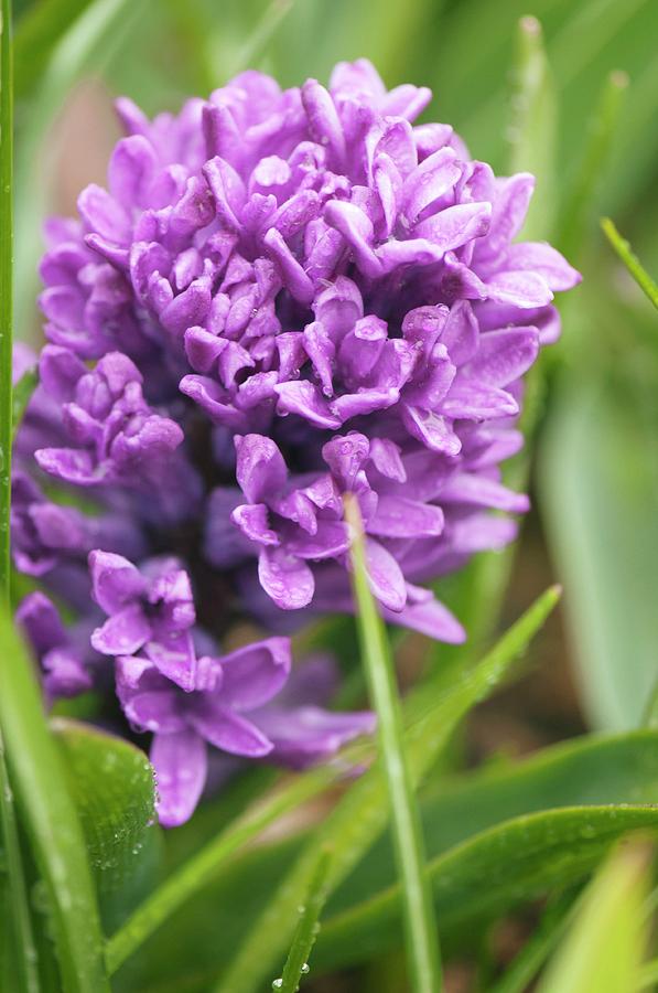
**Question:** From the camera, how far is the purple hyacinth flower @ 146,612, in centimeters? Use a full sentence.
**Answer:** Seen from the camera, the purple hyacinth flower @ 146,612 lies at a depth of 27.1 centimeters.

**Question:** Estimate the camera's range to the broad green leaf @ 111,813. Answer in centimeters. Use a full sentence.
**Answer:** The estimated depth of the broad green leaf @ 111,813 from the camera is 25.2 centimeters.

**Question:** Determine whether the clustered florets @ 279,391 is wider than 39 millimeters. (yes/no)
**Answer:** Yes.

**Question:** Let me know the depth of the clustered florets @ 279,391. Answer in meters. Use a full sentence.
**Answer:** The estimated depth of the clustered florets @ 279,391 from the camera is 0.250 meters.

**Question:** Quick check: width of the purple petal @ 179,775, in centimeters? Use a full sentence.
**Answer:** The purple petal @ 179,775 has a width of 0.8 centimeters.

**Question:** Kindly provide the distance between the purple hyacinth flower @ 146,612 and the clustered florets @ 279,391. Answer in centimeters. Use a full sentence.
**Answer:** The straight-line distance between the purple hyacinth flower @ 146,612 and the clustered florets @ 279,391 is 4.4 centimeters.

